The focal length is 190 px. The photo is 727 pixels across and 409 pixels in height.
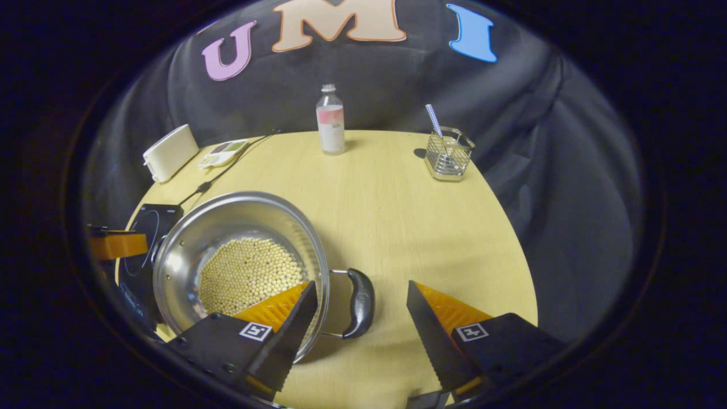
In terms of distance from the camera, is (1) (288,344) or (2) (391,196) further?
(2) (391,196)

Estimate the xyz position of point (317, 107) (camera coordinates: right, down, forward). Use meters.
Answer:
(-0.103, -0.249, 0.361)

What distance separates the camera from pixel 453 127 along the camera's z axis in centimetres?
50.8

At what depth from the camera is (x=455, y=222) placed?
293mm

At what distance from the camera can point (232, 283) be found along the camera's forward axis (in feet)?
0.632

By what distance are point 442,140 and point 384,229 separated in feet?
0.731

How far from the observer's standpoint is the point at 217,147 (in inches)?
19.09

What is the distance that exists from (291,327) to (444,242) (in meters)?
0.251

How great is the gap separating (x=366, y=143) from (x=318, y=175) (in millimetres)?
190

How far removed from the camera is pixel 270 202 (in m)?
0.217

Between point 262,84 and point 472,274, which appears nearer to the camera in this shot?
point 472,274

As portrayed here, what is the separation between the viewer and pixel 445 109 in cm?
46.8

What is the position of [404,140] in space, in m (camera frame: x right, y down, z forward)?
(0.119, -0.212, 0.510)

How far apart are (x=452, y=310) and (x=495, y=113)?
636mm

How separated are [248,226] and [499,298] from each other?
15.58 inches

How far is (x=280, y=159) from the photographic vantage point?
440 millimetres

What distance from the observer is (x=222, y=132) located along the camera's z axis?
21.71 inches

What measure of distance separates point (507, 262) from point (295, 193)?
0.410m

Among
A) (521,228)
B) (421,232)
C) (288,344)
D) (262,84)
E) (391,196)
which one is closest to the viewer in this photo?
(288,344)

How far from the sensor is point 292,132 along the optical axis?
1.912ft

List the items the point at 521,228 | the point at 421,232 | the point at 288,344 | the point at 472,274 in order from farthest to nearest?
1. the point at 521,228
2. the point at 421,232
3. the point at 472,274
4. the point at 288,344

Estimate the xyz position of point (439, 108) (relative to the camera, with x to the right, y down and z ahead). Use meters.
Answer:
(0.232, -0.336, 0.470)

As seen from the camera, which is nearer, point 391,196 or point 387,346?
point 387,346
